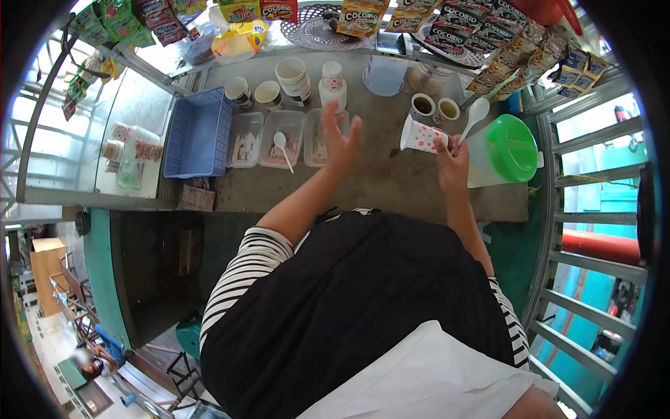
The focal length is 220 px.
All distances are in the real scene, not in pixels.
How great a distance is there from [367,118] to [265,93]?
0.304 m

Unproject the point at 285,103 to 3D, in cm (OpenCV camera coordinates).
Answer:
(-12.8, -34.7, 59.1)

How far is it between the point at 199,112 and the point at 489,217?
1.072 metres

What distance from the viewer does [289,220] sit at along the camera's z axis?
41.9cm

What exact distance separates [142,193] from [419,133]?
2.685 feet

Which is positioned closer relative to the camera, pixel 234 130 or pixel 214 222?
pixel 234 130

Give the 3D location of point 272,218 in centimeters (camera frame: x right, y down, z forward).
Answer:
(-10.7, 0.4, 41.5)

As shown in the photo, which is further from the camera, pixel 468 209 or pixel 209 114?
pixel 209 114

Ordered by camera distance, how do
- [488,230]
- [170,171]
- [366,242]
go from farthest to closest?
[488,230]
[170,171]
[366,242]

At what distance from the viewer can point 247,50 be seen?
0.365m

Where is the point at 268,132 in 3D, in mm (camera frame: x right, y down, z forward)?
(-167, -242, 575)

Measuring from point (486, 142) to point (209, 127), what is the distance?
2.636 feet

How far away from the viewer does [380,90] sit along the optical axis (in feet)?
1.835

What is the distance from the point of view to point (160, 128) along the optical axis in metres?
0.514

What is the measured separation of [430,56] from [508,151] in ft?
1.013

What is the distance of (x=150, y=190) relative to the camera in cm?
55.1

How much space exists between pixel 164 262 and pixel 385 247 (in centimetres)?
164.9

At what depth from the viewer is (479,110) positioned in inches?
11.46

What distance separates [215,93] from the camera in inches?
21.09

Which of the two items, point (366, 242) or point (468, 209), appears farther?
point (468, 209)

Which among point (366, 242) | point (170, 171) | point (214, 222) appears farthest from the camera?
point (214, 222)

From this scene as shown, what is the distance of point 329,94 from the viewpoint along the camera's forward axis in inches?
19.15

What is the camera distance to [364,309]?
0.597ft
